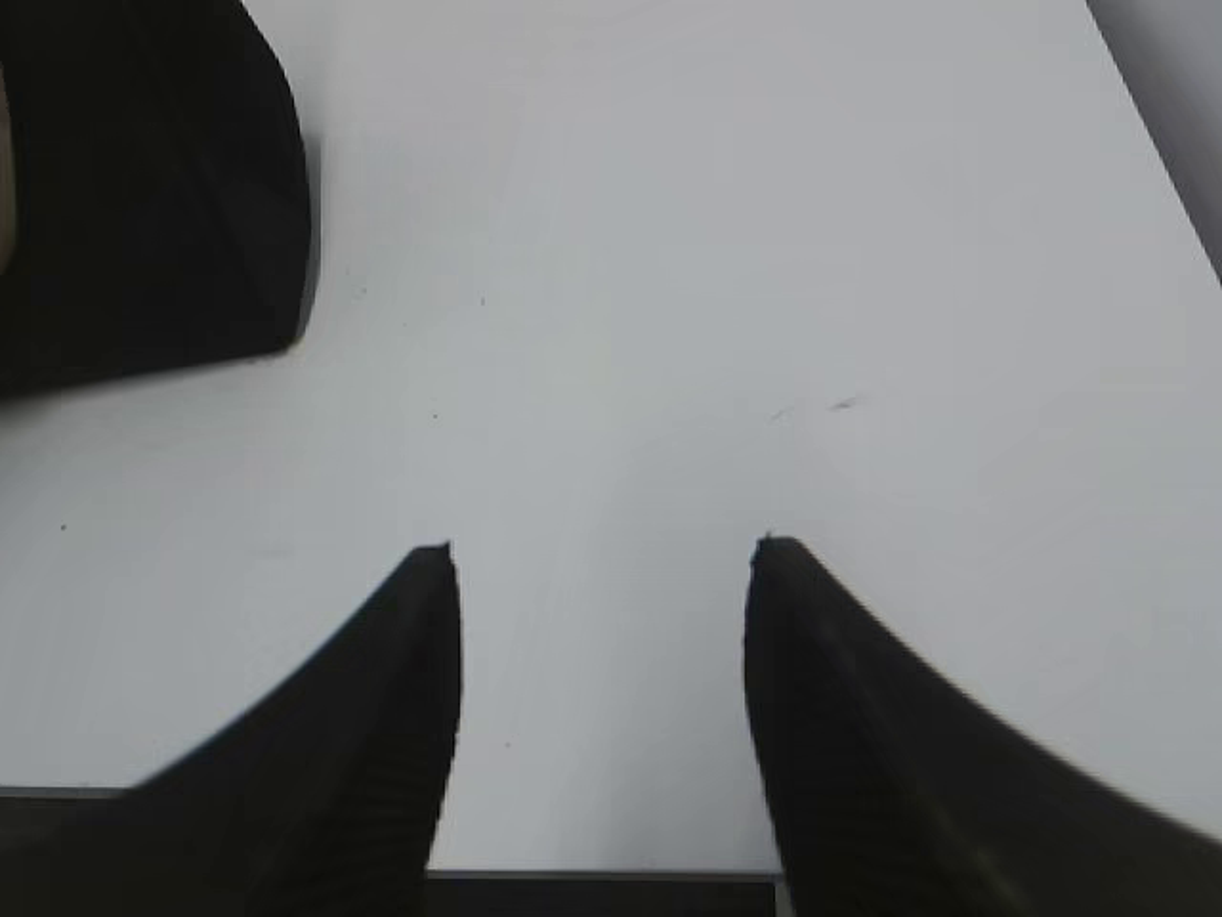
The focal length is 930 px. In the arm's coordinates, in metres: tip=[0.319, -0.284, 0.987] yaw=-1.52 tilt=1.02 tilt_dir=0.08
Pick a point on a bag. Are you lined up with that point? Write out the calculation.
Bag: pixel (144, 172)
Going straight down, the gripper lands at: (634, 881)
Gap right in the picture ~ -0.179 m
Gap up in the picture ~ 0.238 m
Picture right, in the arm's axes = (cos(yaw), sin(yaw)) = (cos(-1.52), sin(-1.52)) = (0.051, -0.999)
Picture up, in the arm's axes = (-sin(yaw), cos(yaw)) = (0.999, 0.051)
Move = gap right * picture right + gap up * picture up = -0.179 * (0.051, -0.999) + 0.238 * (0.999, 0.051) = (0.229, 0.191) m
Target = tip + move = (0.319, -0.284) + (0.229, 0.191) = (0.548, -0.093) m
Length of the move = sqrt(0.229**2 + 0.191**2) = 0.298 m
Lined up (within 0.02 m)? 0.298 >= 0.02, so no
